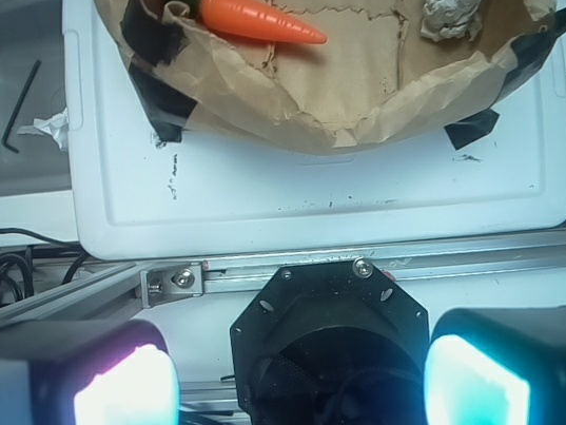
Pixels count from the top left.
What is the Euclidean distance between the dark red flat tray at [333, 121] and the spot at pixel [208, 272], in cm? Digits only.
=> not visible
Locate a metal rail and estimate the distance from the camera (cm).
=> [409, 261], 28.1 centimeters
